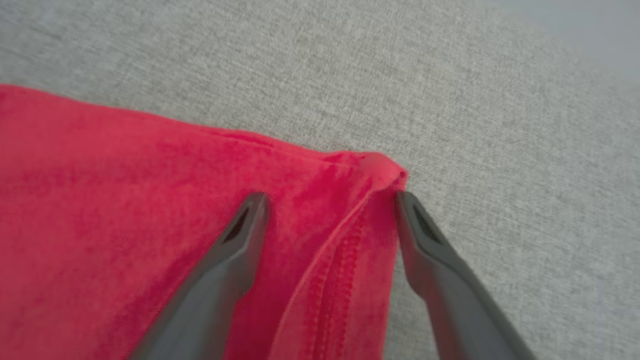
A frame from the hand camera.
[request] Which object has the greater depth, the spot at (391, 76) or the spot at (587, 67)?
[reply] the spot at (587, 67)
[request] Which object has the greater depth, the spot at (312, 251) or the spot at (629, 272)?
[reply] the spot at (629, 272)
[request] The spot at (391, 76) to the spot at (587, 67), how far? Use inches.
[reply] about 4.2 inches
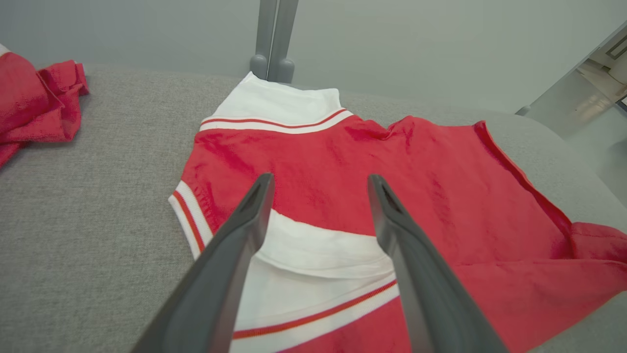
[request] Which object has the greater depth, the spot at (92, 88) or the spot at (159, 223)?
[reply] the spot at (92, 88)
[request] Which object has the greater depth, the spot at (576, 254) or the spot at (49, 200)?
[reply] the spot at (576, 254)
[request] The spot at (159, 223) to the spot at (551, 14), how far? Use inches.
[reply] about 37.4 inches
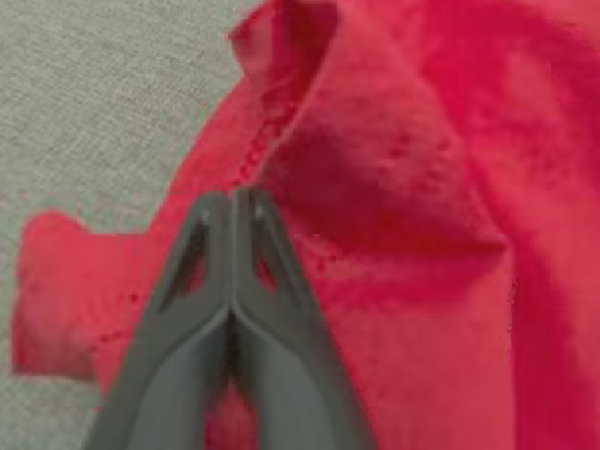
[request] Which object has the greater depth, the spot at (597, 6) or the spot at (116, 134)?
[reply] the spot at (116, 134)
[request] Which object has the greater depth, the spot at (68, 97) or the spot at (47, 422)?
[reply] the spot at (68, 97)
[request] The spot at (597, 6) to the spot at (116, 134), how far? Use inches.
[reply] about 4.4 inches
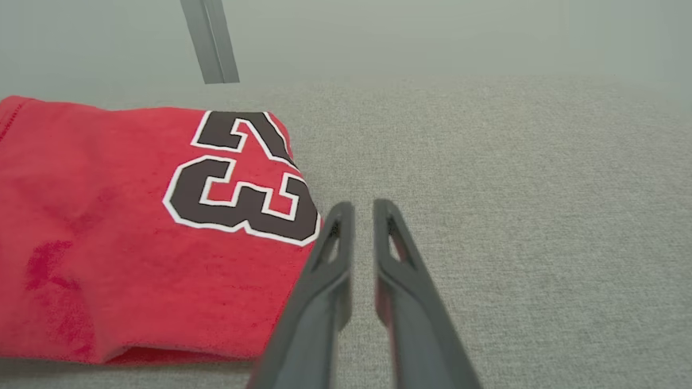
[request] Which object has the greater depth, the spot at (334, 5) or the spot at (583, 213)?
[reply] the spot at (334, 5)
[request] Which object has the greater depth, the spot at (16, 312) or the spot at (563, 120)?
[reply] the spot at (563, 120)
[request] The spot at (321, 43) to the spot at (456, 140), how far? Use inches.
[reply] about 19.1 inches
